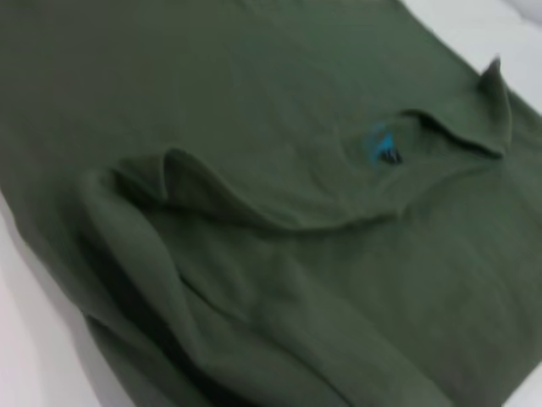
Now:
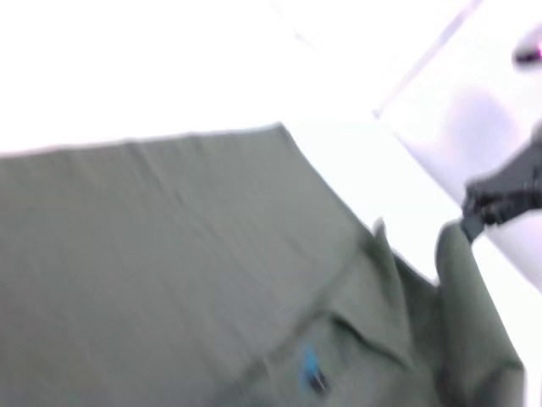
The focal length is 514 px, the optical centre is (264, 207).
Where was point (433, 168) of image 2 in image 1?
out of view
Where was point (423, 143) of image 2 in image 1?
out of view
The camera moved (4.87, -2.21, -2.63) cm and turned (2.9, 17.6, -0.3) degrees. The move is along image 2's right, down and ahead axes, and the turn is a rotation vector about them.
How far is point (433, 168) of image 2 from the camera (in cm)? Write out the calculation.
In image 1: out of view, so can't triangulate
Estimated depth ≈ 92.1 cm
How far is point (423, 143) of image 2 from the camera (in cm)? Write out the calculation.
In image 1: out of view, so can't triangulate
Estimated depth ≈ 91.8 cm
